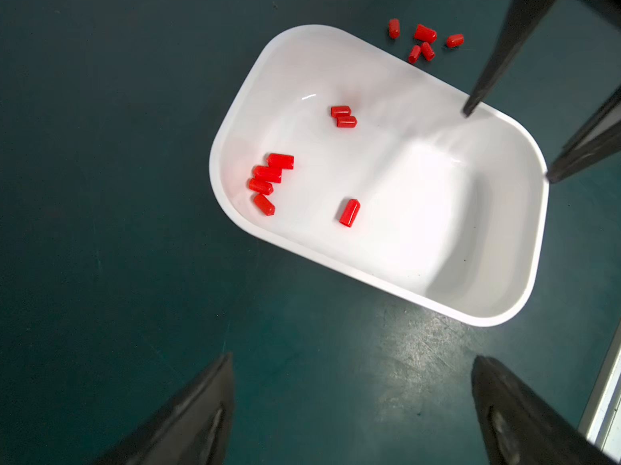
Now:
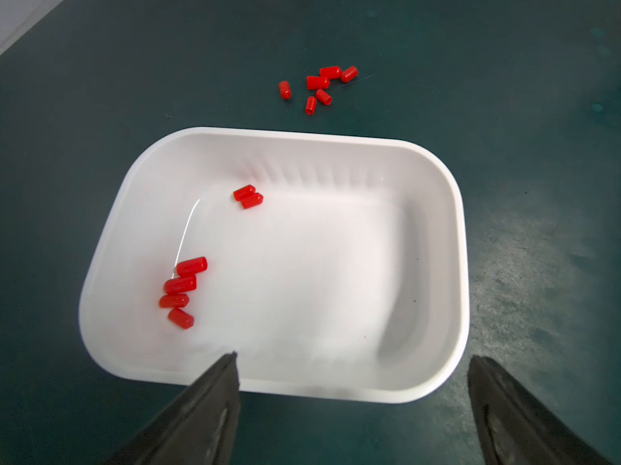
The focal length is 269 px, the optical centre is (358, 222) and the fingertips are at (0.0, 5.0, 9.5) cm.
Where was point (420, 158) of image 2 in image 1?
[523, 140]
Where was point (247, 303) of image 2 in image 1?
[325, 211]
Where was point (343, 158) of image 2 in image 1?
[448, 115]
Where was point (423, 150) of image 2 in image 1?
[528, 134]
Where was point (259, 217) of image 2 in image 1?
[348, 139]
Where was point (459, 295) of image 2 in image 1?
[529, 268]
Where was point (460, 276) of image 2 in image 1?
[533, 252]
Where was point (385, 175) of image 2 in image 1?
[473, 146]
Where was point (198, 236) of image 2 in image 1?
[290, 134]
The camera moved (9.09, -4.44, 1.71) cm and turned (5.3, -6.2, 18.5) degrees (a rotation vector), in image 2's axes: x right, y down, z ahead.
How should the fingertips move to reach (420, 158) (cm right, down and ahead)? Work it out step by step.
In image 1: (523, 140)
Lens distortion: small
With the camera's turn undone = (523, 140) rotated by (-5.3, 6.2, -18.5) degrees = (526, 108)
Parallax in x = 526 - 420 = 106 px
Pixels from centre = 526 - 358 = 168 px
Depth = (focal length × move right - pixels from centre × move ahead) / parallax = (269 × 9.09 - 168 × 1.71) / 106 = (2445.21 - 287.28) / 106 = 2157.93 / 106 = 20.4 cm
Right of the camera ≈ 4.8 cm
Down from the camera ≈ -4.5 cm
From the fingertips = (right, down, depth) - fingertips = (4.8, -4.5, 20.4) - (0.0, 5.0, 9.5) = (4.8, -9.5, 10.9) cm
Between the fingers? no
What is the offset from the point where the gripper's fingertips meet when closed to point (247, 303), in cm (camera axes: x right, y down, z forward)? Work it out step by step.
In image 1: (325, 211)
Lens distortion: small
With the camera's turn undone = (325, 211) rotated by (-5.3, 6.2, -18.5) degrees = (356, 242)
Parallax in x = 356 - 247 = 109 px
Pixels from centre = 356 - 358 = -2 px
Depth = (focal length × move right - pixels from centre × move ahead) / parallax = (269 × 9.09 - (-2) × 1.71) / 109 = (2445.21 - (-3.42)) / 109 = 2448.63 / 109 = 22.5 cm
Right of the camera ≈ -9.2 cm
Down from the camera ≈ 6.4 cm
From the fingertips = (right, down, depth) - fingertips = (-9.2, 6.4, 22.5) - (0.0, 5.0, 9.5) = (-9.2, 1.4, 13.0) cm
Between the fingers? no
